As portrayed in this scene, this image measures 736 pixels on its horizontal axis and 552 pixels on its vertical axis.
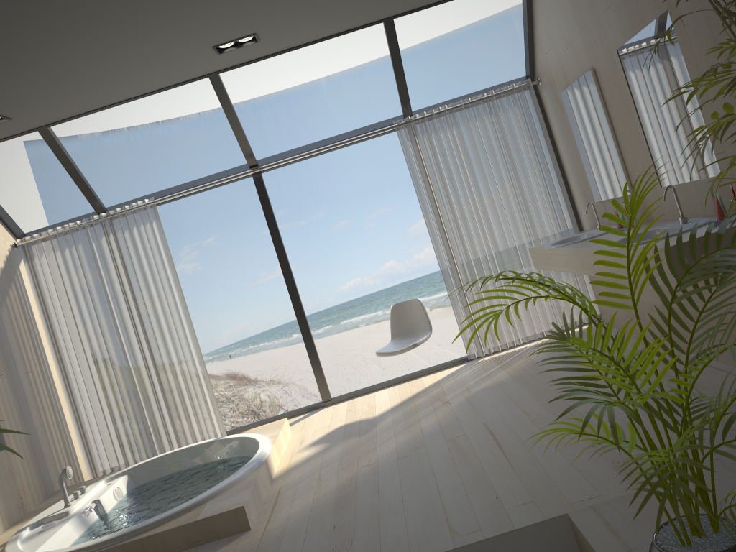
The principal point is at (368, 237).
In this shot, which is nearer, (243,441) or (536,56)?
(243,441)

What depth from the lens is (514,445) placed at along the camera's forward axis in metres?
3.18

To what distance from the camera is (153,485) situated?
4.49 meters

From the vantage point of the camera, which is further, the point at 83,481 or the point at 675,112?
the point at 83,481

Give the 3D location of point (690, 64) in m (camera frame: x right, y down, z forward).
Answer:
(1.57, -0.85, 3.10)

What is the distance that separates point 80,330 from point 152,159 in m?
10.4

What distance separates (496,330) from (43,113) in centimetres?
387

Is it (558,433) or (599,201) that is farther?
(599,201)

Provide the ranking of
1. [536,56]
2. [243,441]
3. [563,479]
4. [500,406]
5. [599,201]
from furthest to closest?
[536,56] > [599,201] > [243,441] > [500,406] > [563,479]

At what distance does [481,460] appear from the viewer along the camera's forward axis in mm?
3127

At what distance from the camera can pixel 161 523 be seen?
3.26m

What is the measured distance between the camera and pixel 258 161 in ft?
17.8

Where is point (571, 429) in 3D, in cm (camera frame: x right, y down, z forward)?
(51, 48, 161)

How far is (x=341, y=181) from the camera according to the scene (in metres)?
15.7

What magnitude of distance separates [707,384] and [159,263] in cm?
405

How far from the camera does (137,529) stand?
127 inches

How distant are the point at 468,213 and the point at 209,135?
11.4m

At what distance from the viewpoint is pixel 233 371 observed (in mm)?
14949

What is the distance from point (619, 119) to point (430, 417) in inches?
88.7

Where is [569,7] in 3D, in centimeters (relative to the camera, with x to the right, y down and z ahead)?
(135, -154, 426)

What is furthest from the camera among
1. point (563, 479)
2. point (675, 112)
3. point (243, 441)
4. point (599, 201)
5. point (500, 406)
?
point (599, 201)

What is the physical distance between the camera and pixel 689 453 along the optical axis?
2.52 m

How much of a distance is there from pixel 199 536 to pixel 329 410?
2.07m
